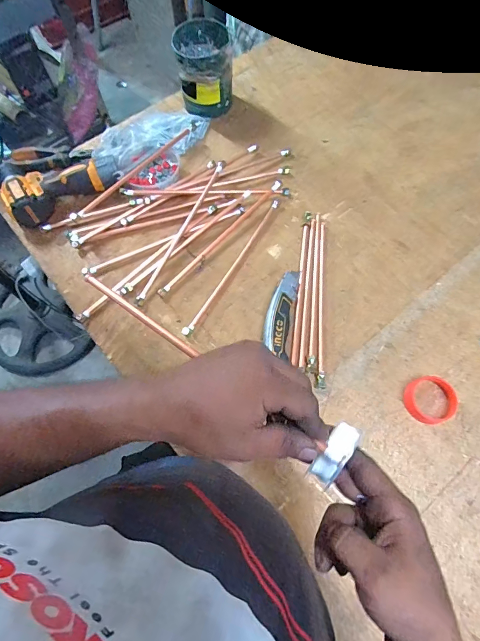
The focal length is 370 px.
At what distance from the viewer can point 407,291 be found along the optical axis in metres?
0.61

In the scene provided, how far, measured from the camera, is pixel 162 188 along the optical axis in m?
0.68

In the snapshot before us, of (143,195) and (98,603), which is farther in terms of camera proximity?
(143,195)

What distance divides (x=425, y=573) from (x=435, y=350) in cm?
39.8

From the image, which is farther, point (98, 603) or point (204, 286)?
point (204, 286)

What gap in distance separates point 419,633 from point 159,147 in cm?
75.6

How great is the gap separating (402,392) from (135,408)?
44.0 cm

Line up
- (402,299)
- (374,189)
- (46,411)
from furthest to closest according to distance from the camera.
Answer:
(374,189), (402,299), (46,411)

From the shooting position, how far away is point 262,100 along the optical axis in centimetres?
78.7

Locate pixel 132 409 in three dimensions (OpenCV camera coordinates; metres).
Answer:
(-0.074, 0.061, 0.250)

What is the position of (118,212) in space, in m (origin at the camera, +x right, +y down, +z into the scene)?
(-0.219, -0.194, 0.658)

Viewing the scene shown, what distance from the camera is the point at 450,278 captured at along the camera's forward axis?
0.62 metres

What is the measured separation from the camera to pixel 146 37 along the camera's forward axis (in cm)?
192.0

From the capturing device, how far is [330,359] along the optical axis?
570mm

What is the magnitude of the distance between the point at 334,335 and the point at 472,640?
16.15 inches

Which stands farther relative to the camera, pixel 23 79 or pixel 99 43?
pixel 99 43

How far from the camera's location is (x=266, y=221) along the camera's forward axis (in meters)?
0.67

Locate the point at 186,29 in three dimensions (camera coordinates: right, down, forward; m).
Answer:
(-0.104, -0.563, 0.708)

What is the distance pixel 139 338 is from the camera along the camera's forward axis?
23.01 inches

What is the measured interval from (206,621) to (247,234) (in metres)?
0.56

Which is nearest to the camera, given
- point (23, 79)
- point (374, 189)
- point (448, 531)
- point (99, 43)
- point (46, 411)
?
point (46, 411)

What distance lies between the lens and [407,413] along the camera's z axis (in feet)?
1.78

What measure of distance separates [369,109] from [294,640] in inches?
34.71
